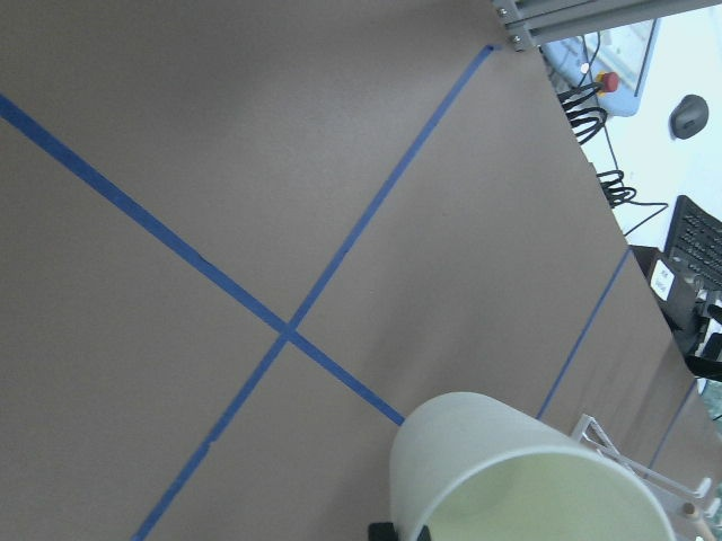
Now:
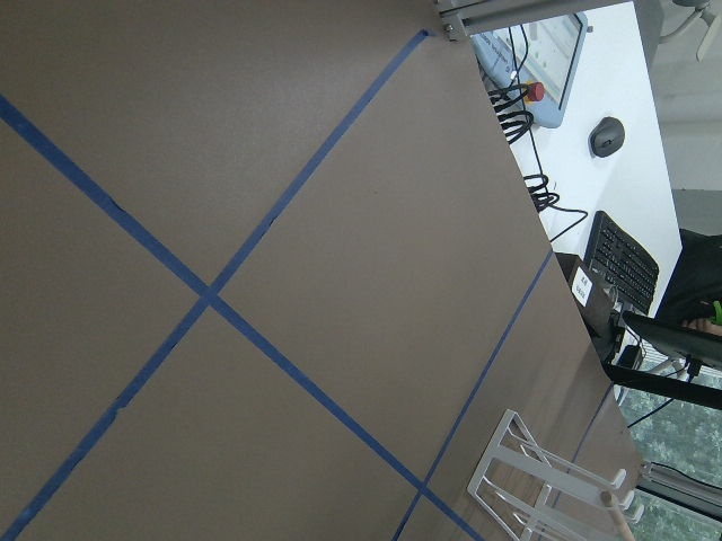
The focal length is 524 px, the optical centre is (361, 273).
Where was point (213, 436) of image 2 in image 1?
[296, 460]
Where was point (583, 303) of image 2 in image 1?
[664, 297]
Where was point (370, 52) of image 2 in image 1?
[435, 76]
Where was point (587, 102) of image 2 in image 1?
[665, 82]
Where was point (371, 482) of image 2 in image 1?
hidden
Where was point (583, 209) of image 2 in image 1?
[663, 200]
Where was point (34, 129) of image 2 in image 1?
[127, 198]
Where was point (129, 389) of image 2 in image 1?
[220, 423]
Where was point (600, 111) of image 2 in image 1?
[681, 89]
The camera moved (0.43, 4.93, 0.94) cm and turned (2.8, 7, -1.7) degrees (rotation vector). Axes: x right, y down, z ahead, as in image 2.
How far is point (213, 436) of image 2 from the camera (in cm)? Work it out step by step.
In image 1: (296, 460)
Lens distortion: small
With the camera's turn undone = (296, 460) rotated by (-2.8, -7, 1.7) degrees = (222, 491)
Parallax in y = 491 - 436 = 55 px
Pixels from centre = 491 - 273 = 218 px
Depth = (focal length × move down - pixels from centre × move ahead) / parallax = (524 × 4.93 - 218 × 0.94) / 55 = (2583.32 - 204.92) / 55 = 2378.4 / 55 = 43.2 cm
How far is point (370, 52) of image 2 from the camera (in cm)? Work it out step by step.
In image 1: (435, 76)
Lens distortion: small
With the camera's turn undone = (435, 76) rotated by (-2.8, -7, 1.7) degrees = (375, 108)
Parallax in y = 108 - 52 = 56 px
Pixels from centre = 108 - 273 = -165 px
Depth = (focal length × move down - pixels from centre × move ahead) / parallax = (524 × 4.93 - (-165) × 0.94) / 56 = (2583.32 - (-155.1)) / 56 = 2738.42 / 56 = 48.9 cm
